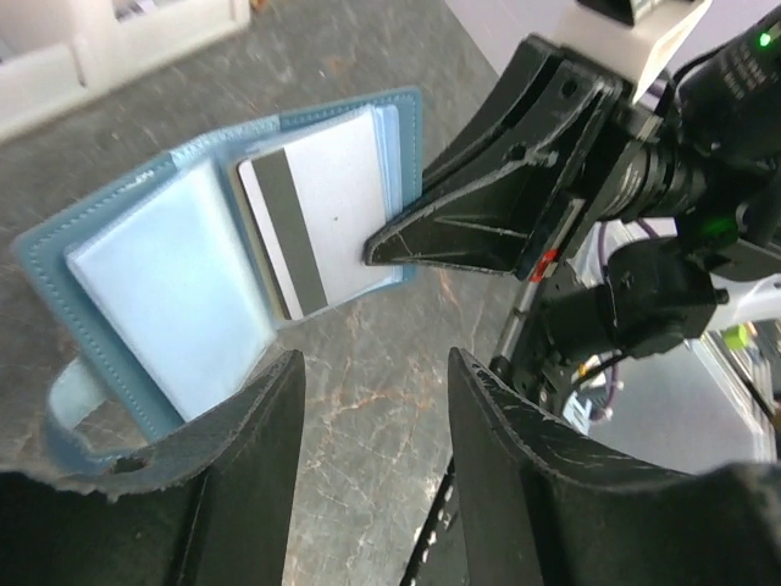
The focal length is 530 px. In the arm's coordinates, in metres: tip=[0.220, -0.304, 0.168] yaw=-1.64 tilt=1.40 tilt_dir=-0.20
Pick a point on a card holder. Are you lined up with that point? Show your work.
Card holder: at (109, 360)
Going straight down, the gripper lands at: (182, 448)
Gap right in the image ≈ -0.057 m
Gap up in the image ≈ 0.006 m
Image right, in the arm's axes = (cos(yaw), sin(yaw)) = (cos(-1.64), sin(-1.64)) = (-0.069, -0.998)
Image up, in the arm's axes = (-sin(yaw), cos(yaw)) = (0.998, -0.069)
Move = gap right × image right + gap up × image up = -0.057 × (-0.069, -0.998) + 0.006 × (0.998, -0.069) = (0.010, 0.056) m
Target = tip + move = (0.220, -0.304) + (0.010, 0.056) = (0.230, -0.248) m
Distance to move = √(0.010² + 0.056²) = 0.057 m
Lined up (within 0.02 m)? 0.057 ≥ 0.02, so no
